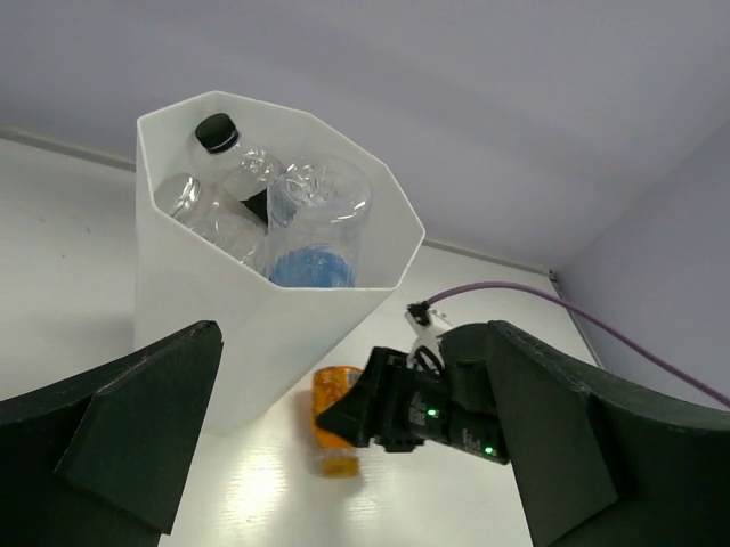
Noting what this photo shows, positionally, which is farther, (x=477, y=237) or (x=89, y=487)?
(x=477, y=237)

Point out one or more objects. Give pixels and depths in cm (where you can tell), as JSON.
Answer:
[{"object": "tall white bin", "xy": [229, 331]}, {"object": "blue label", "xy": [309, 270], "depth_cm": 33.1}]

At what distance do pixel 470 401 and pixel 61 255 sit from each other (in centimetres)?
48.7

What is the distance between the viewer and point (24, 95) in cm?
58.7

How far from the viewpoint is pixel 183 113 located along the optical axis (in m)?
0.332

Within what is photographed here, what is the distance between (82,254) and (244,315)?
0.369 meters

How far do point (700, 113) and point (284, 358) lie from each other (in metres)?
0.886

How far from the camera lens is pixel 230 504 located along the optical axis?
43.4 cm

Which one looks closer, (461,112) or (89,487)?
(89,487)

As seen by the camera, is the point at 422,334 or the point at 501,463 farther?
the point at 422,334

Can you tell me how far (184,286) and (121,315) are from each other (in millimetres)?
275

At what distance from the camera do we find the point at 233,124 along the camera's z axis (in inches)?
14.22

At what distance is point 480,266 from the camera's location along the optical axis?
36.70 inches

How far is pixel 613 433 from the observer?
0.072 m

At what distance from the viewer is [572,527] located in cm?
8.8

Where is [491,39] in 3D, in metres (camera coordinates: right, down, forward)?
(0.177, -0.347, 0.638)

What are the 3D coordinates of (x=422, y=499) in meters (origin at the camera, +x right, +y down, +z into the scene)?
(0.065, 0.263, 0.531)

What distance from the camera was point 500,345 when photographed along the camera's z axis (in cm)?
13.5
